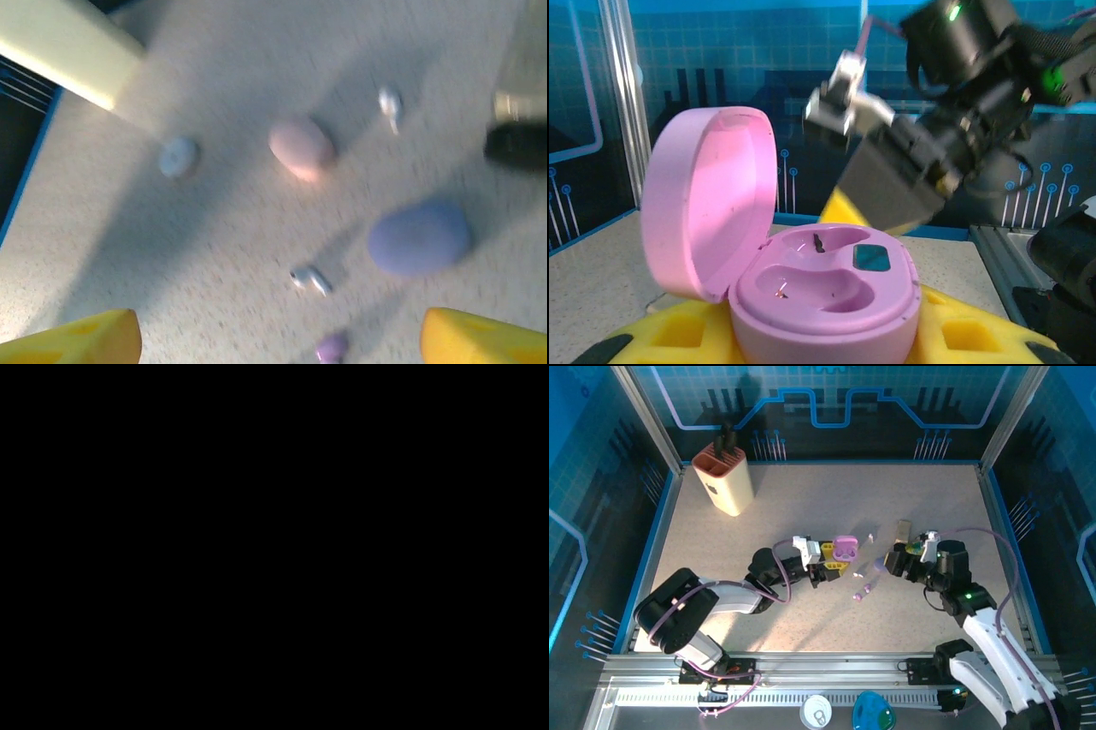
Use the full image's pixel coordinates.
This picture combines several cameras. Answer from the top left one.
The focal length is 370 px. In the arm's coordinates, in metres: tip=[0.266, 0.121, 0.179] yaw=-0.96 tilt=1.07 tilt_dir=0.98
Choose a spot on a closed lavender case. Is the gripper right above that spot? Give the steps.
Closed lavender case: pixel (420, 236)
Spot straight below the gripper: (437, 361)
Error right in the image ≈ 0.010 m (as if seen from straight overhead; perspective puts the point's pixel left of the landing spot)
Error up in the image ≈ 0.065 m
Image right, in the arm's axes = (cos(yaw), sin(yaw)) = (cos(-0.96), sin(-0.96)) = (0.574, -0.819)
Image up, in the arm's axes = (-sin(yaw), cos(yaw)) = (0.819, 0.574)
Move = error right × image right + error up × image up = 0.010 × (0.574, -0.819) + 0.065 × (0.819, 0.574) = (0.059, 0.029) m
Target = tip + move = (0.266, 0.121) + (0.059, 0.029) = (0.325, 0.150) m
Length of the move = √(0.059² + 0.029²) = 0.066 m
Lined up (within 0.02 m)? 0.066 ≥ 0.02, so no
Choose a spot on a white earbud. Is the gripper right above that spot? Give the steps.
White earbud: pixel (309, 280)
Spot straight below the gripper: (437, 361)
Error right in the image ≈ -0.077 m
Error up in the image ≈ 0.058 m
Image right, in the arm's axes = (cos(yaw), sin(yaw)) = (cos(-0.96), sin(-0.96)) = (0.574, -0.819)
Image up, in the arm's axes = (-sin(yaw), cos(yaw)) = (0.819, 0.574)
Move = error right × image right + error up × image up = -0.077 × (0.574, -0.819) + 0.058 × (0.819, 0.574) = (0.003, 0.096) m
Target = tip + move = (0.266, 0.121) + (0.003, 0.096) = (0.269, 0.217) m
Length of the move = √(0.003² + 0.096²) = 0.096 m
Lined up (within 0.02 m)? 0.096 ≥ 0.02, so no
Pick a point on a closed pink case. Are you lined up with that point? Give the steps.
Closed pink case: pixel (302, 147)
Spot straight below the gripper: (437, 361)
Error right in the image ≈ -0.064 m
Error up in the image ≈ 0.156 m
Image right, in the arm's axes = (cos(yaw), sin(yaw)) = (cos(-0.96), sin(-0.96)) = (0.574, -0.819)
Image up, in the arm's axes = (-sin(yaw), cos(yaw)) = (0.819, 0.574)
Move = error right × image right + error up × image up = -0.064 × (0.574, -0.819) + 0.156 × (0.819, 0.574) = (0.091, 0.142) m
Target = tip + move = (0.266, 0.121) + (0.091, 0.142) = (0.357, 0.263) m
Length of the move = √(0.091² + 0.142²) = 0.169 m
Lined up (within 0.02 m)? 0.169 ≥ 0.02, so no
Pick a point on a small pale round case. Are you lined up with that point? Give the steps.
Small pale round case: pixel (178, 155)
Spot straight below the gripper: (437, 361)
Error right in the image ≈ -0.218 m
Error up in the image ≈ 0.210 m
Image right, in the arm's axes = (cos(yaw), sin(yaw)) = (cos(-0.96), sin(-0.96)) = (0.574, -0.819)
Image up, in the arm's axes = (-sin(yaw), cos(yaw)) = (0.819, 0.574)
Move = error right × image right + error up × image up = -0.218 × (0.574, -0.819) + 0.210 × (0.819, 0.574) = (0.047, 0.299) m
Target = tip + move = (0.266, 0.121) + (0.047, 0.299) = (0.313, 0.420) m
Length of the move = √(0.047² + 0.299²) = 0.303 m
Lined up (within 0.02 m)? 0.303 ≥ 0.02, so no
